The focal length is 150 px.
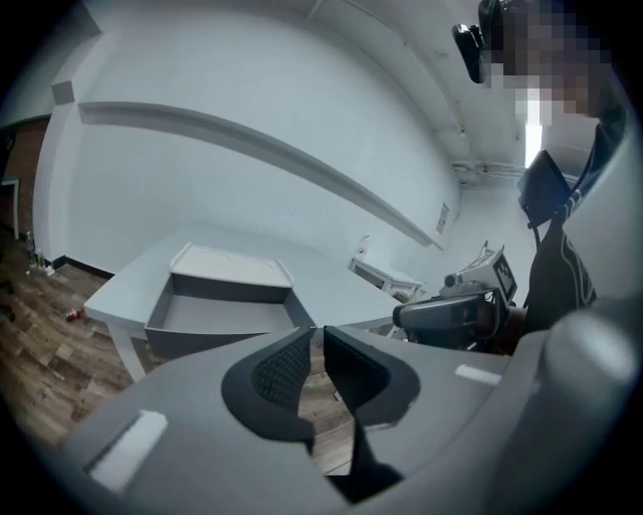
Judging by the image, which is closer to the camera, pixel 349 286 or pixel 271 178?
pixel 349 286

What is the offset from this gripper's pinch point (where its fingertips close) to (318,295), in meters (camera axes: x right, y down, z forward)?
(-0.013, 0.071, 0.362)

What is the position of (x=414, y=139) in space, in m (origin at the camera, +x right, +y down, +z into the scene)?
(1.188, -1.480, 1.456)

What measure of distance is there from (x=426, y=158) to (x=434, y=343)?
8.208 feet

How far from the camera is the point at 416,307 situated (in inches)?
5.32

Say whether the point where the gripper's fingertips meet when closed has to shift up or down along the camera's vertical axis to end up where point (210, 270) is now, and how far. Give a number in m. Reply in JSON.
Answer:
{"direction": "up", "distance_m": 0.028}

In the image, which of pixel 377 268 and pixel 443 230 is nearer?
pixel 377 268

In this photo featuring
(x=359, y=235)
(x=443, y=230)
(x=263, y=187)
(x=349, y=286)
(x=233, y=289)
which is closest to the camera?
(x=233, y=289)

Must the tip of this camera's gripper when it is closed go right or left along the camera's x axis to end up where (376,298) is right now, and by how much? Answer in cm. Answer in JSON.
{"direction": "right", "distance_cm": 22.9}

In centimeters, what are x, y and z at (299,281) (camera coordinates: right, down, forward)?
(-7.4, 9.0, 53.4)

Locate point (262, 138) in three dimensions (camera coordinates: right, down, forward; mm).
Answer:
(-420, -855, 898)

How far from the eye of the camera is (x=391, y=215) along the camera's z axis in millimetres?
1768

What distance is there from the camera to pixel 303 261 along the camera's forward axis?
2.731 feet

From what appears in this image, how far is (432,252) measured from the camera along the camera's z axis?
2.590m

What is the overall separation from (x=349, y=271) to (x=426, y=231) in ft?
6.235

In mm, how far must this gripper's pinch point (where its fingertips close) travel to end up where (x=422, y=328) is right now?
100

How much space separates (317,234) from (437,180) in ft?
7.136

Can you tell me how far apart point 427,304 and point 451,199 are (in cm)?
343.9

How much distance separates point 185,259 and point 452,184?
12.015 feet

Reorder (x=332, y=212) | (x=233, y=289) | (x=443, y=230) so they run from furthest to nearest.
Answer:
(x=443, y=230) > (x=332, y=212) > (x=233, y=289)

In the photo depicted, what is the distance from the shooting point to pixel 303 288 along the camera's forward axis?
488 millimetres

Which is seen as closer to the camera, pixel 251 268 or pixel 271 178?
pixel 251 268

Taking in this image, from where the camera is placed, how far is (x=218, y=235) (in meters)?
0.719

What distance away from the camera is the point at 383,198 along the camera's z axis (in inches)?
57.71

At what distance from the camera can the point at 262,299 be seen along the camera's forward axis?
30.7 centimetres

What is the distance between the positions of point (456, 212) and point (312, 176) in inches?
129.31

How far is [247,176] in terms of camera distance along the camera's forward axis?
3.265ft
